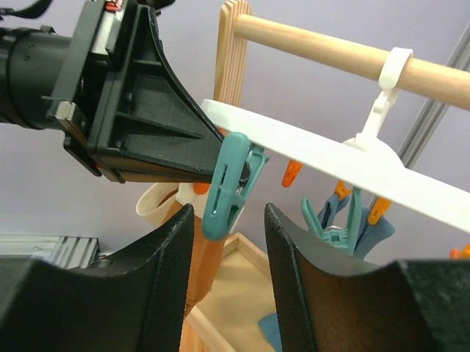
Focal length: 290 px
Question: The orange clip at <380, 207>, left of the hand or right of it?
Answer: right

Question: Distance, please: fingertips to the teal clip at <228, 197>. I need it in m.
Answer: 0.009

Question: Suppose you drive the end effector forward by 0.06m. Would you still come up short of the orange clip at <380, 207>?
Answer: yes

